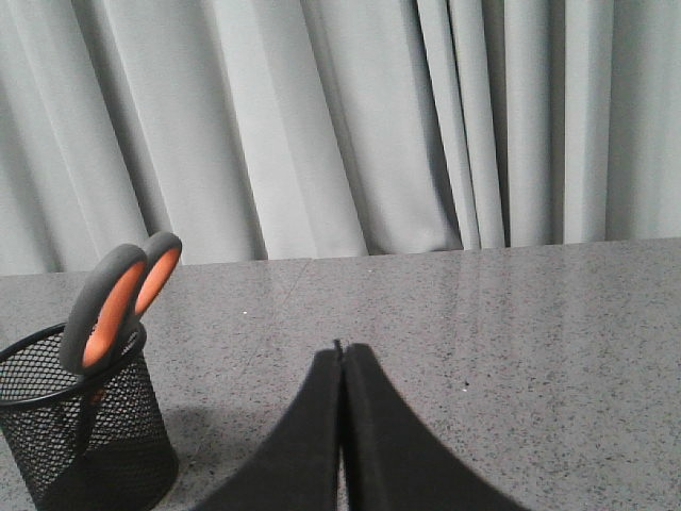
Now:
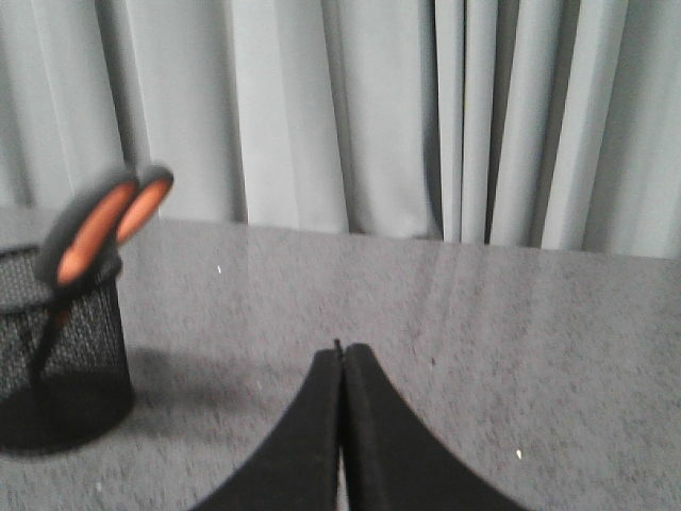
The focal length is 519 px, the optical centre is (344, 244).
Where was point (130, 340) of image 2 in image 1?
[166, 400]
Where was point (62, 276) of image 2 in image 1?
[86, 360]
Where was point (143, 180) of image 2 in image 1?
[150, 257]
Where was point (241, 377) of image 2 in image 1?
hidden
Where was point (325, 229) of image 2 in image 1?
[343, 255]
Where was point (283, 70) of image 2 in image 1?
[280, 107]
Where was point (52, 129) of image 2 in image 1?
[69, 194]
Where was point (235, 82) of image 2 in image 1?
[236, 124]
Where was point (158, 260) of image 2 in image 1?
[184, 310]
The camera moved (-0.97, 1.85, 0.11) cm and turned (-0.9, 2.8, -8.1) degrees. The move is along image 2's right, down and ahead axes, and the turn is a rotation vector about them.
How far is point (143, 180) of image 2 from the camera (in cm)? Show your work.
Match in image 1: (150, 257)
Lens distortion: small
Corrected for the turn = (150, 257) rotated by (0.9, -2.8, 8.1) degrees = (121, 219)
Shift in y = 219 - 180 = 39 px
Pixels from centre = 219 - 244 = -25 px
Depth = (focal length * move down - pixels from centre * move ahead) / shift = (519 * 1.85 - (-25) * 0.11) / 39 = (960.15 - (-2.75)) / 39 = 962.9 / 39 = 24.7 cm
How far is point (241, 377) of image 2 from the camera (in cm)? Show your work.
Match in image 1: hidden, so can't triangulate
Depth ≈ 36.0 cm
